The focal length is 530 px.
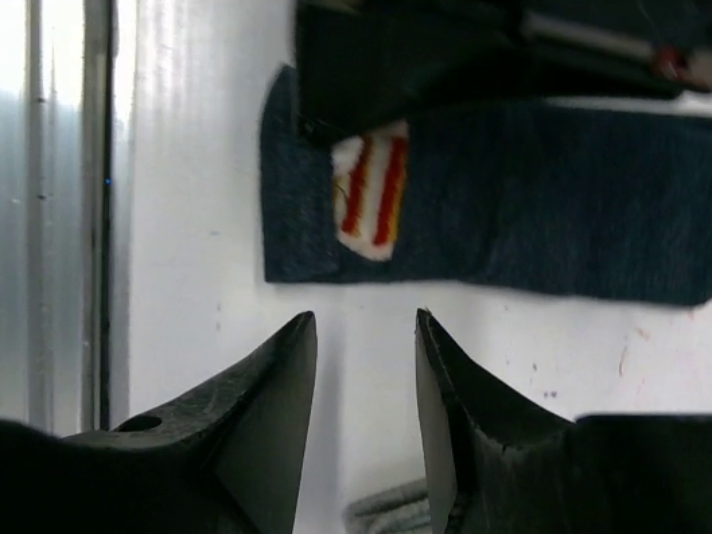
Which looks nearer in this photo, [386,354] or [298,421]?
[298,421]

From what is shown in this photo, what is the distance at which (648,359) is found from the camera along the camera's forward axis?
0.240 metres

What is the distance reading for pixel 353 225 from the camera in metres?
0.200

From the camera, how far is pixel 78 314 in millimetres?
203

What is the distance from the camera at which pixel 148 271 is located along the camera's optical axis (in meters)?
0.206

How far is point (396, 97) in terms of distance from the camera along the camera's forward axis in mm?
160

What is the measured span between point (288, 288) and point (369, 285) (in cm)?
3.3

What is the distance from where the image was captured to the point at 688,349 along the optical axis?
0.242 metres

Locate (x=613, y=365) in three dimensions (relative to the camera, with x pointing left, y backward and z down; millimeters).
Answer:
(-119, -238, 45)

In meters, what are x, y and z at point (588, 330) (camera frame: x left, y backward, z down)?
(-0.105, -0.234, 0.029)

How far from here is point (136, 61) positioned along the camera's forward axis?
19.4 centimetres

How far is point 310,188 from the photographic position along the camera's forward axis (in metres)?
0.193

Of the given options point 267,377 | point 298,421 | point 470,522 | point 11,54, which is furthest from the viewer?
point 11,54

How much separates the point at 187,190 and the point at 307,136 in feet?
0.173

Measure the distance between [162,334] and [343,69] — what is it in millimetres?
124

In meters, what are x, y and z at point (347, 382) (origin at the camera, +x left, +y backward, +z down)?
(0.003, -0.223, 0.048)

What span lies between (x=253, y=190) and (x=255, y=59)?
49mm

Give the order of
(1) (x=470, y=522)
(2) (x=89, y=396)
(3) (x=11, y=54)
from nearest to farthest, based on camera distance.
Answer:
(1) (x=470, y=522) < (3) (x=11, y=54) < (2) (x=89, y=396)

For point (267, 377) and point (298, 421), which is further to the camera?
point (298, 421)

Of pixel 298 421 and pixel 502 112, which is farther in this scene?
pixel 502 112

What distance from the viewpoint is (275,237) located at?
19.4 cm

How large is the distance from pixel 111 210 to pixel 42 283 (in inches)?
1.43

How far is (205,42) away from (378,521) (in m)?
0.197
